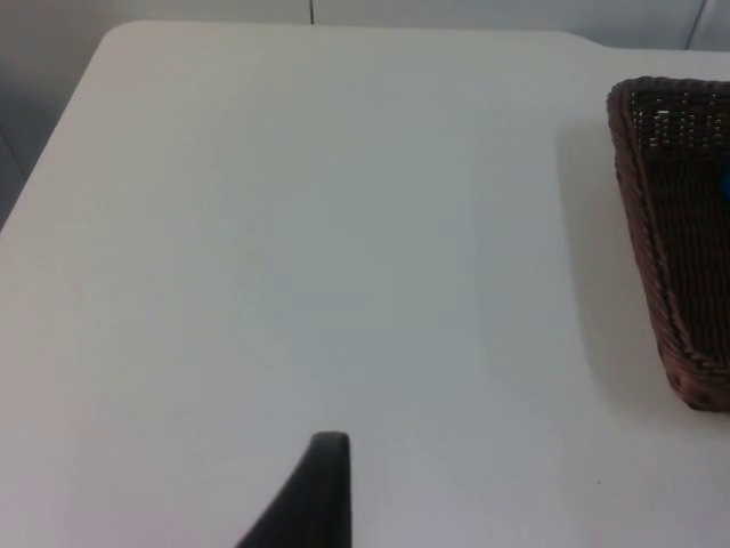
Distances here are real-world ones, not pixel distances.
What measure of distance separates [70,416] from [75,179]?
0.225 metres

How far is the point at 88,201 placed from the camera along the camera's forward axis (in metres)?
0.565

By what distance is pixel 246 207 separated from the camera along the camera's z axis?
1.848ft

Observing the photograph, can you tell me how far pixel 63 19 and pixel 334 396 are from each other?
53.4 cm

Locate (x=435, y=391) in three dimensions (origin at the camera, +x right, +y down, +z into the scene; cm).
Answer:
(4.3, 6.8, 45.7)

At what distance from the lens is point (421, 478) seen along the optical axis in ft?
1.375

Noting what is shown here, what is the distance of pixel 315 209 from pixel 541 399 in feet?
0.763

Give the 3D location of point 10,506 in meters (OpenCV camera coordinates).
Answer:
(-0.206, 0.126, 0.406)

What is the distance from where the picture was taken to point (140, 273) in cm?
51.8

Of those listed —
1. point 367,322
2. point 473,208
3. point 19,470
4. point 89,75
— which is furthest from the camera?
point 89,75

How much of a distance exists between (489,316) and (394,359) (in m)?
0.078

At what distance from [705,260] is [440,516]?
0.927ft

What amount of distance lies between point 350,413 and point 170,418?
11.3 cm

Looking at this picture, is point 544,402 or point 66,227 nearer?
point 544,402

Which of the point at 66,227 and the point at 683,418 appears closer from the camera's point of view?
the point at 683,418

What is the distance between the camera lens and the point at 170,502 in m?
0.408

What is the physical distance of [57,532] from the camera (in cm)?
39.6

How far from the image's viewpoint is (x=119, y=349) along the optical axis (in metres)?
0.475

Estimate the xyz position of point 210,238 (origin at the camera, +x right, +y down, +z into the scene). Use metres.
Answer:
(-0.123, -0.038, 0.542)

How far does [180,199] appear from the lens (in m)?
0.568

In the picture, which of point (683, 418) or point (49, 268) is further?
point (49, 268)

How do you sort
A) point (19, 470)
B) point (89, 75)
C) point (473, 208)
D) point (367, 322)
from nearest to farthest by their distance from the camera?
point (19, 470)
point (367, 322)
point (473, 208)
point (89, 75)

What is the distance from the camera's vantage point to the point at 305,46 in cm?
71.4
